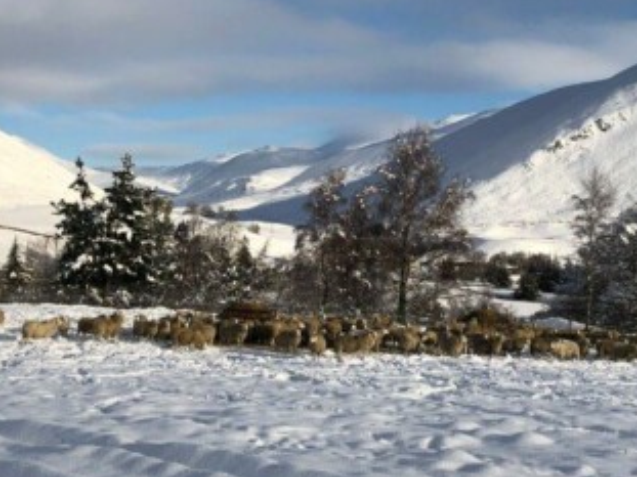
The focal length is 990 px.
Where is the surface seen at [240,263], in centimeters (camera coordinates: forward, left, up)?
(7376, 580, -183)

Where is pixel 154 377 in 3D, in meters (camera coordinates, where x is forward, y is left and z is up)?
(15.10, 2.50, -2.12)

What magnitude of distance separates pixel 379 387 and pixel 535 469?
222 inches

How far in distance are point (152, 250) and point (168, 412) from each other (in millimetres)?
37159

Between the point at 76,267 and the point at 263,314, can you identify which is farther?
the point at 76,267

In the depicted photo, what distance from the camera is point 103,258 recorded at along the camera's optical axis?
4600 cm

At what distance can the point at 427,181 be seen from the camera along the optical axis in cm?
3571

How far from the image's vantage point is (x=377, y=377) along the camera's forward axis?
15.5m

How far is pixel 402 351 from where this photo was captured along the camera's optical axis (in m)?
21.4

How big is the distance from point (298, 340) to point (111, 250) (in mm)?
27372

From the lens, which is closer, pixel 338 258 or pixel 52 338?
pixel 52 338

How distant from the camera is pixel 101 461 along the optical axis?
8.90 metres

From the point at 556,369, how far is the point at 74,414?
392 inches

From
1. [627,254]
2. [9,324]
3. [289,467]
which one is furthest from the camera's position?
[627,254]

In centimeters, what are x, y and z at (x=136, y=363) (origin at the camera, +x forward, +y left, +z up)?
(1720, 317, -217)

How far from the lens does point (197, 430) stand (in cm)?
1006

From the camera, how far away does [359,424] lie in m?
10.6

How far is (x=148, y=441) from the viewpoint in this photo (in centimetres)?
952

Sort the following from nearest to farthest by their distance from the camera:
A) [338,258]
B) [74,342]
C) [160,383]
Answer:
[160,383] < [74,342] < [338,258]

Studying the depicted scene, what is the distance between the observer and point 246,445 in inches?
370

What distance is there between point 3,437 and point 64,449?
1.03m

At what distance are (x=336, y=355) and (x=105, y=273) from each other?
92.7ft

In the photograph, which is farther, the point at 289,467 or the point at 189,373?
the point at 189,373
